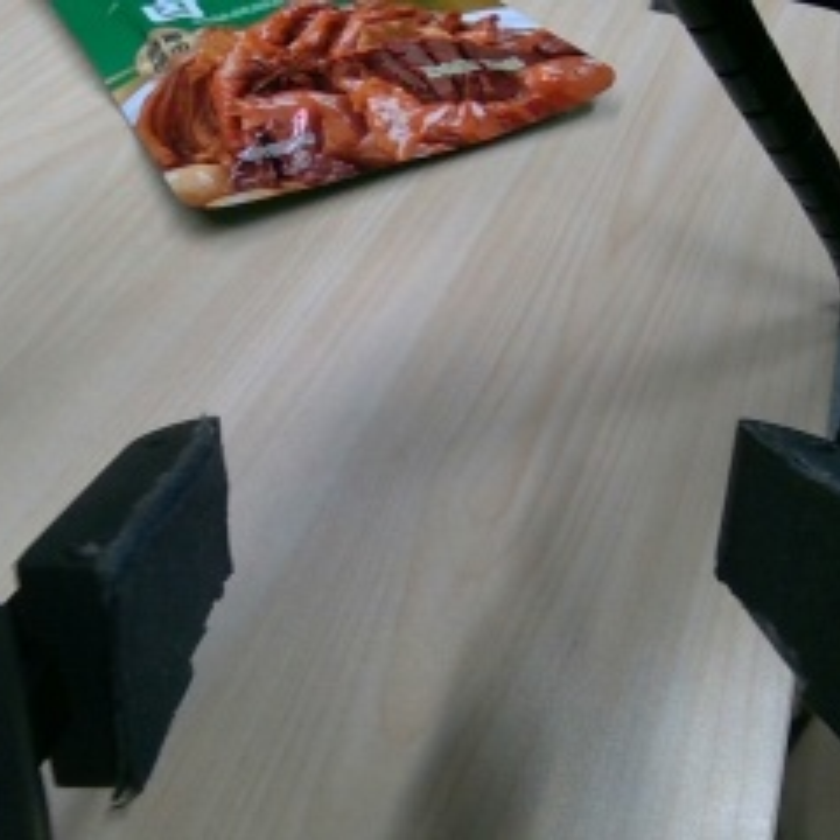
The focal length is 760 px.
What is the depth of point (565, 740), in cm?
14.3
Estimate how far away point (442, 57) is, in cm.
27.3
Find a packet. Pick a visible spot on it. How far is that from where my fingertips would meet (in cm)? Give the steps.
Where the fingertips would meet: at (478, 463), depth ≈ 11.2 cm
Packet: at (281, 96), depth ≈ 24.8 cm
Ahead = object depth − fingertip depth = 24.8 − 11.2 = 13.6 cm
Right of the fingertips ≈ -5.1 cm
Down from the fingertips ≈ -11.3 cm
Distance = √(ahead² + right² + down²) = √(13.6² + (-5.1)² + (-11.3)²) = 18.4 cm
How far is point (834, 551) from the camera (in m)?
0.08
